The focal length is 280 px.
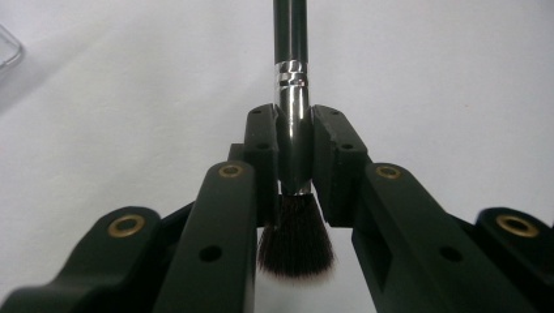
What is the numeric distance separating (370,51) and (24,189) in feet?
0.70

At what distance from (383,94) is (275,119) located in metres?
0.11

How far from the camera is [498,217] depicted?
0.07m

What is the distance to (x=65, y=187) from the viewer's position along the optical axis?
14.2cm

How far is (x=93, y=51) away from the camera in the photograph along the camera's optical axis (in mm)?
164

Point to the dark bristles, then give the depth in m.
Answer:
(297, 244), 0.095 m

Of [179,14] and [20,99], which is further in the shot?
[179,14]

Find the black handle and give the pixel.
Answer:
[290,29]

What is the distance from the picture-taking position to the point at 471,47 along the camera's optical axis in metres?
0.21

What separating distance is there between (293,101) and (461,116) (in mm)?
148

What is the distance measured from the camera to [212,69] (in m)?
0.17

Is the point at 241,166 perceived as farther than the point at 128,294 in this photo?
Yes

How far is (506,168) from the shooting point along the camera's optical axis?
18.3cm

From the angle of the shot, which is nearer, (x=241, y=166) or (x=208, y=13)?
(x=241, y=166)

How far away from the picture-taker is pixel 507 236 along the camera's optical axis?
6.0 centimetres

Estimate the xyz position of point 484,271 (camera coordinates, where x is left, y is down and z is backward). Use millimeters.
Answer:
(-37, 21, -50)

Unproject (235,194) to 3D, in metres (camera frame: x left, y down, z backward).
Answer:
(0.010, 0.009, -0.069)

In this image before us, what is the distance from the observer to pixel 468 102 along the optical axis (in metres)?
0.19

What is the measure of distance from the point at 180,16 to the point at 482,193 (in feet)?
0.72
